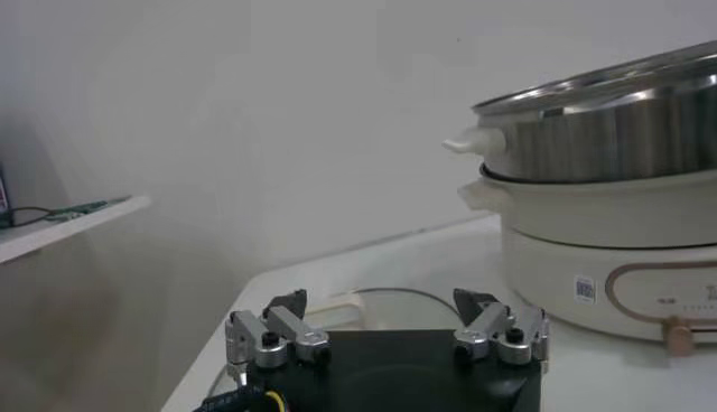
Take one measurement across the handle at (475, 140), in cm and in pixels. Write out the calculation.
Physical size ≈ 5.1 cm
Opposite edges: (454, 138), (506, 144)
Apparent size = √((506 − 454)² + (144 − 138)²) = 52 px
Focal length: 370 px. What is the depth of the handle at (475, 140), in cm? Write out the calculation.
Distance = focal length × physical size ÷ apparent size = 370 × 5.1 ÷ 52 = 36.3 cm
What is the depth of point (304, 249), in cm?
74.0
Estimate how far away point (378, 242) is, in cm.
73.4
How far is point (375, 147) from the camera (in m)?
0.686
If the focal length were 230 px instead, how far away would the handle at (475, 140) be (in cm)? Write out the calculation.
Distance = focal length × physical size ÷ apparent size = 230 × 5.1 ÷ 52 = 22.6 cm
